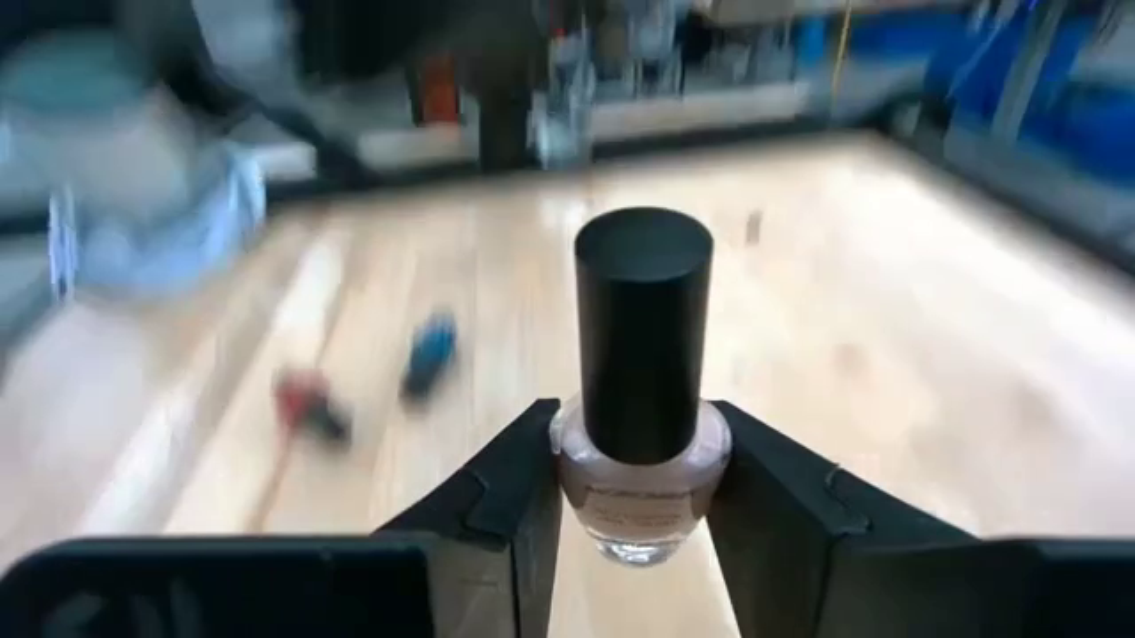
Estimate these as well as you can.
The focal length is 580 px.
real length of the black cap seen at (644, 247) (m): 0.04
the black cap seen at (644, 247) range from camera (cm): 7
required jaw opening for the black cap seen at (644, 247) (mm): 16
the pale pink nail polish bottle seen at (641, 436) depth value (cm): 8
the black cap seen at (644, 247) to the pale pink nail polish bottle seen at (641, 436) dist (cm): 3
